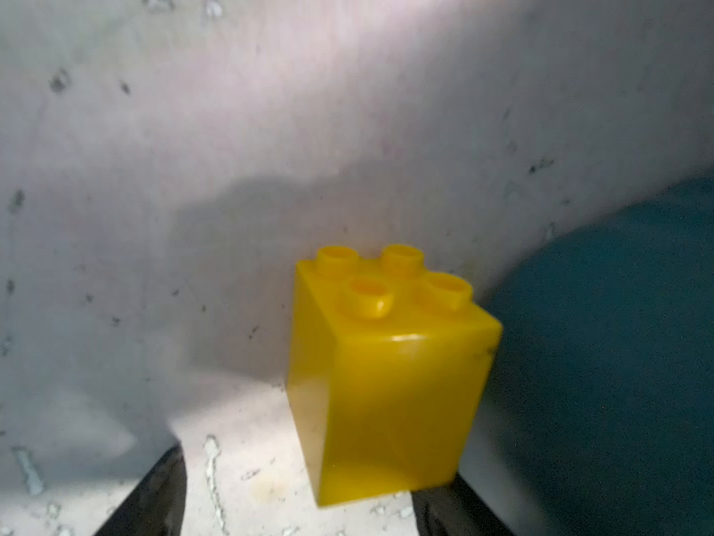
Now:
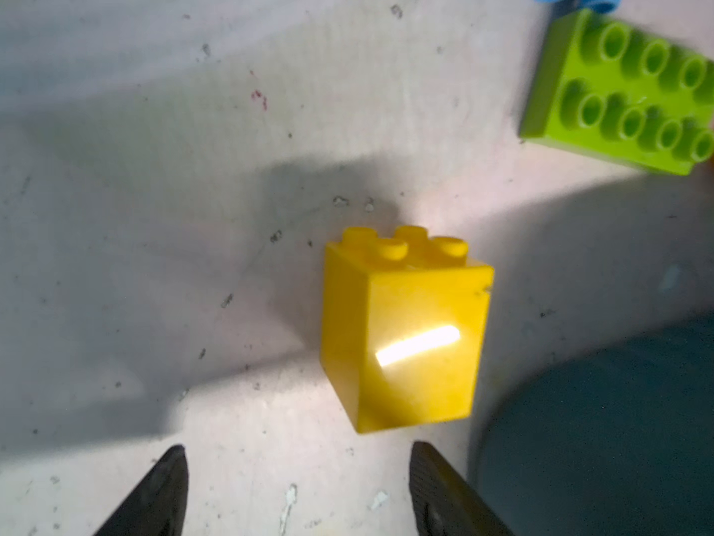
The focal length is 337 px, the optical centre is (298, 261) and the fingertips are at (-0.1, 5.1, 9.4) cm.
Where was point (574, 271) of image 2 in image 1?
[580, 93]
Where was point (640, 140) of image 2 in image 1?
out of view
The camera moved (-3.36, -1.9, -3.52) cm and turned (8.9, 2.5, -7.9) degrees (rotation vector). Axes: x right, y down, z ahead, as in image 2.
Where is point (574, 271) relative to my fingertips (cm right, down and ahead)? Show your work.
Same point in image 1: (580, 93)
Lens distortion: small, but non-square pixels can throw off triangulation
Estimated depth ≈ 12.6 cm
Right of the camera = (x − centre x) × depth ÷ focal length = (574 − 298) × 12.6 ÷ 337 = 10.3 cm
Down from the camera = (y − centre y) × depth ÷ focal length = (271 − 261) × 12.6 ÷ 337 = 0.4 cm
From the fingertips = (right, down, depth) − fingertips = (10.3, 0.4, 12.6) − (-0.1, 5.1, 9.4) = (10.4, -4.7, 3.2) cm
If I closed now, would that point be between the fingertips? no
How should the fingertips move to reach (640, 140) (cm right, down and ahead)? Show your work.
Same point in image 1: out of view, so can't triangulate
Estimated depth ≈ 10.6 cm
Right of the camera ≈ 10.7 cm
Down from the camera ≈ -3.6 cm
From the fingertips = (right, down, depth) − fingertips = (10.7, -3.6, 10.6) − (-0.1, 5.1, 9.4) = (10.8, -8.7, 1.2) cm
If I closed now, would that point be between the fingertips? no
